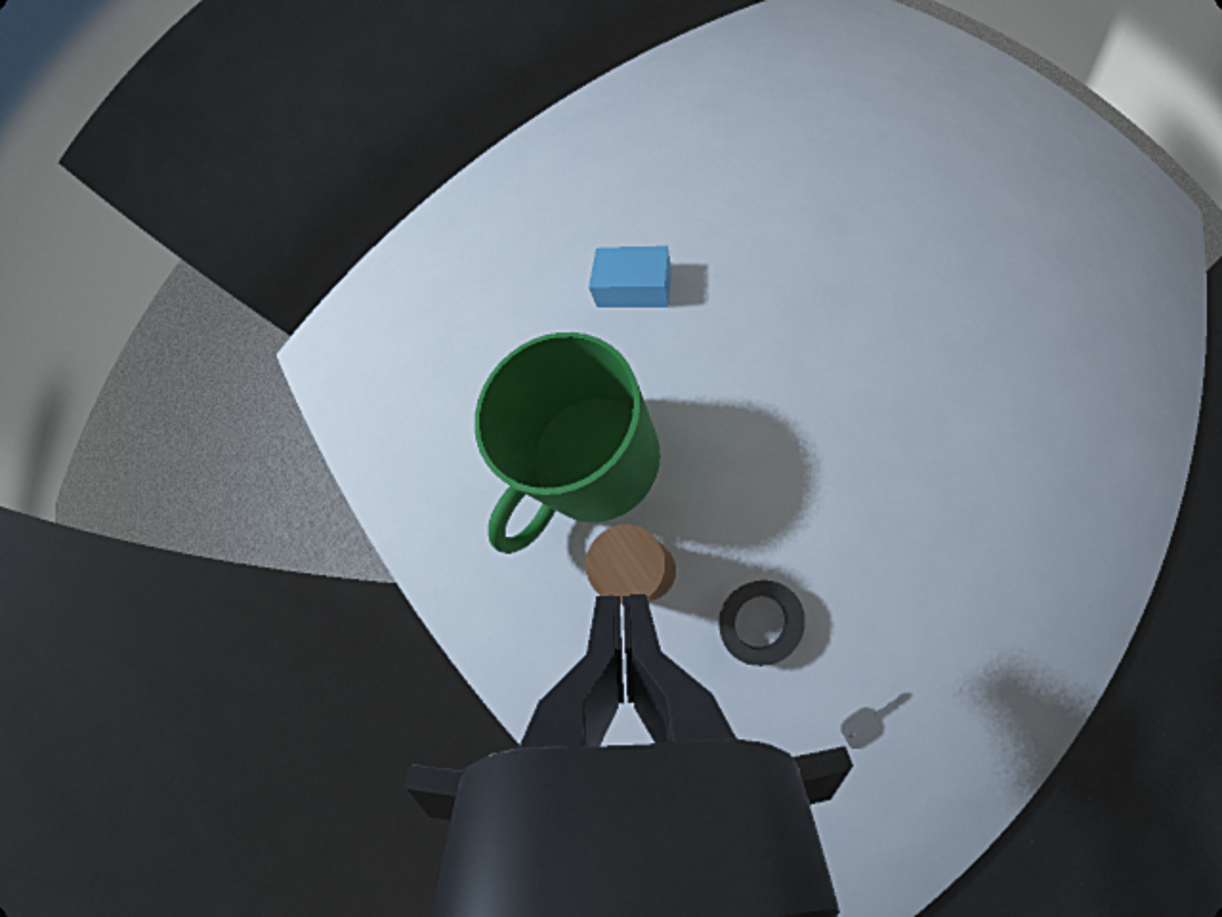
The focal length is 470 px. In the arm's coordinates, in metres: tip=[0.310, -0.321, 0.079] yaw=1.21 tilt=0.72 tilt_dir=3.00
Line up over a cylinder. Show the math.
Cylinder: pixel (629, 564)
Going straight down, the gripper lands at: (672, 606)
Error right in the image ≈ -0.013 m
Error up in the image ≈ 0.024 m
Image right, in the arm's axes = (cos(yaw), sin(yaw)) = (cos(1.21), sin(1.21)) = (0.353, 0.936)
Image up, in the arm's axes = (-sin(yaw), cos(yaw)) = (-0.936, 0.353)
Move = error right × image right + error up × image up = -0.013 × (0.353, 0.936) + 0.024 × (-0.936, 0.353) = (-0.027, -0.004) m
Target = tip + move = (0.310, -0.321) + (-0.027, -0.004) = (0.283, -0.325) m
Distance to move = √((-0.027)² + (-0.004)²) = 0.027 m
Lined up to begin with (within 0.02 m)? 0.027 ≥ 0.02, so no
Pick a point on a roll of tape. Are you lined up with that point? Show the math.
Roll of tape: pixel (791, 623)
Going straight down, the gripper lands at: (672, 606)
Error right in the image ≈ 0.071 m
Error up in the image ≈ -0.015 m
Image right, in the arm's axes = (cos(yaw), sin(yaw)) = (cos(1.21), sin(1.21)) = (0.353, 0.936)
Image up, in the arm's axes = (-sin(yaw), cos(yaw)) = (-0.936, 0.353)
Move = error right × image right + error up × image up = 0.071 × (0.353, 0.936) + (-0.015) × (-0.936, 0.353) = (0.039, 0.061) m
Target = tip + move = (0.310, -0.321) + (0.039, 0.061) = (0.349, -0.260) m
Distance to move = √(0.039² + 0.061²) = 0.072 m
Lined up (within 0.02 m)? 0.072 ≥ 0.02, so no
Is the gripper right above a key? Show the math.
Key: pixel (867, 723)
Going straight down, the gripper lands at: (672, 606)
Error right in the image ≈ 0.122 m
Error up in the image ≈ -0.089 m
Image right, in the arm's axes = (cos(yaw), sin(yaw)) = (cos(1.21), sin(1.21)) = (0.353, 0.936)
Image up, in the arm's axes = (-sin(yaw), cos(yaw)) = (-0.936, 0.353)
Move = error right × image right + error up × image up = 0.122 × (0.353, 0.936) + (-0.089) × (-0.936, 0.353) = (0.126, 0.083) m
Target = tip + move = (0.310, -0.321) + (0.126, 0.083) = (0.436, -0.238) m
Distance to move = √(0.126² + 0.083²) = 0.151 m
Lined up (within 0.02 m)? 0.151 ≥ 0.02, so no
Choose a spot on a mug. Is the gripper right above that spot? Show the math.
Mug: pixel (564, 434)
Going straight down, the gripper lands at: (672, 606)
Error right in the image ≈ -0.067 m
Error up in the image ≈ 0.120 m
Image right, in the arm's axes = (cos(yaw), sin(yaw)) = (cos(1.21), sin(1.21)) = (0.353, 0.936)
Image up, in the arm's axes = (-sin(yaw), cos(yaw)) = (-0.936, 0.353)
Move = error right × image right + error up × image up = -0.067 × (0.353, 0.936) + 0.120 × (-0.936, 0.353) = (-0.136, -0.020) m
Target = tip + move = (0.310, -0.321) + (-0.136, -0.020) = (0.174, -0.341) m
Distance to move = √((-0.136)² + (-0.020)²) = 0.137 m
Lined up (within 0.02 m)? 0.137 ≥ 0.02, so no
